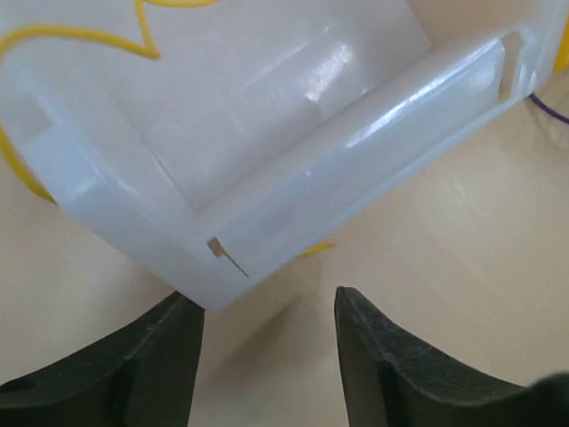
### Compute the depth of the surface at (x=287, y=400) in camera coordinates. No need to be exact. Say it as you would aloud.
Seventeen centimetres.

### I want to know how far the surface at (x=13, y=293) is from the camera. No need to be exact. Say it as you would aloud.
Sixteen centimetres.

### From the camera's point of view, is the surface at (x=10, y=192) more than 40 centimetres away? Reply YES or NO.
NO.

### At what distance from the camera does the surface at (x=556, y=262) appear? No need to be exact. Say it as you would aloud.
Eighteen centimetres.

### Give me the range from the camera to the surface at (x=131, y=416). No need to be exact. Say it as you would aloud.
Eight centimetres.

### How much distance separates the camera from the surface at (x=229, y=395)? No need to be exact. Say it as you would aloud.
Seventeen centimetres.

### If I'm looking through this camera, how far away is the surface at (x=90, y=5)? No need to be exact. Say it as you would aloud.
Fifteen centimetres.

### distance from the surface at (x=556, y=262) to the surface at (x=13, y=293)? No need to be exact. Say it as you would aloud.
Twenty centimetres.

